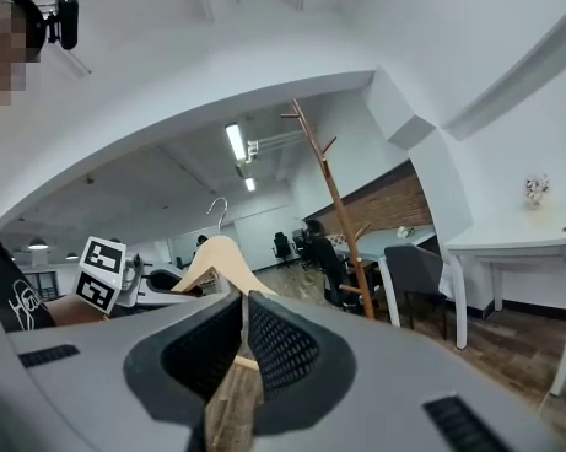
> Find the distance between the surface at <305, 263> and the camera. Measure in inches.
214.0 in
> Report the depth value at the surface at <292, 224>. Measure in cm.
539.7 cm
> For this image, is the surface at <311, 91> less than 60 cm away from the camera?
No
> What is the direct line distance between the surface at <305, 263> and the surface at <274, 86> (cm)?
484.8 cm
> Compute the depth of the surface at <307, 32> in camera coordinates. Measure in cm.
113.2 cm
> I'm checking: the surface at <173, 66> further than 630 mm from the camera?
Yes
